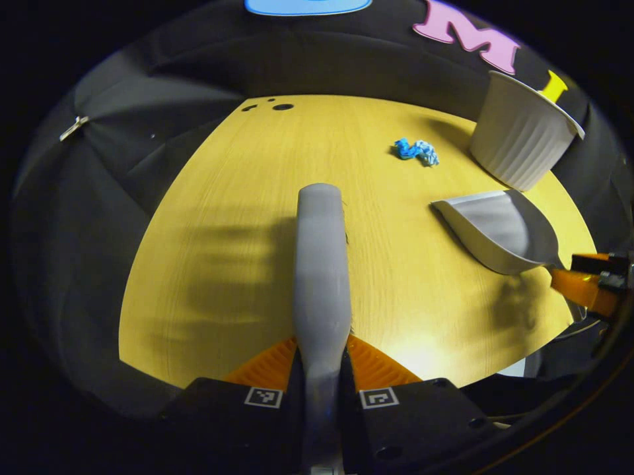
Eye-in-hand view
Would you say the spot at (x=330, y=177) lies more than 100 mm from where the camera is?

Yes.

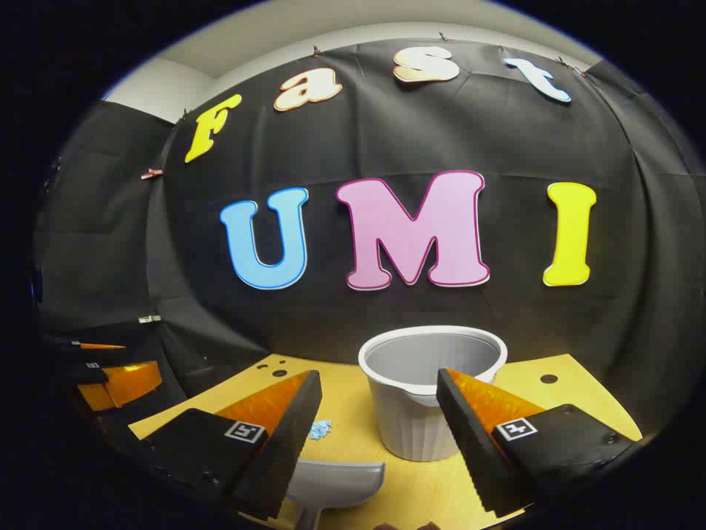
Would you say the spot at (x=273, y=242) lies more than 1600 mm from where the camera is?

No.

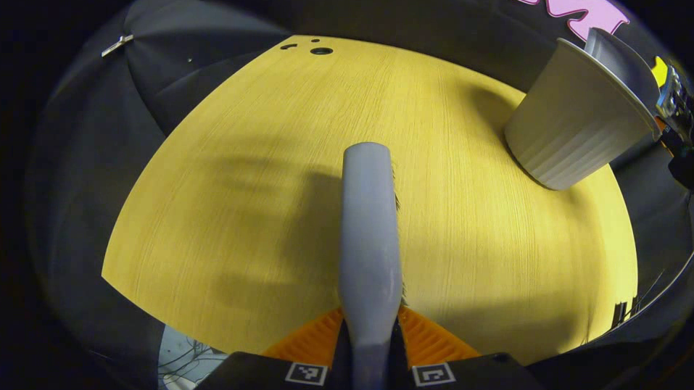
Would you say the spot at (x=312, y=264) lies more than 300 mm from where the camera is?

No.

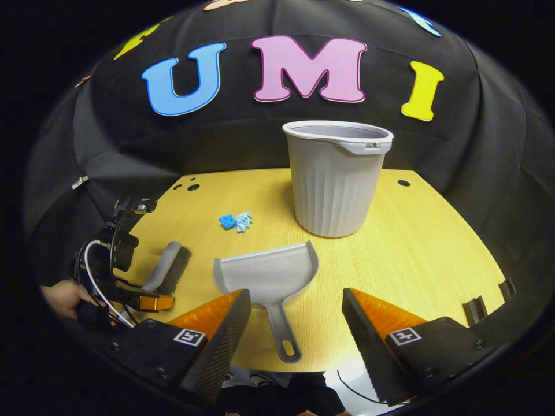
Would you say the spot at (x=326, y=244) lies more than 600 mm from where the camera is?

No.

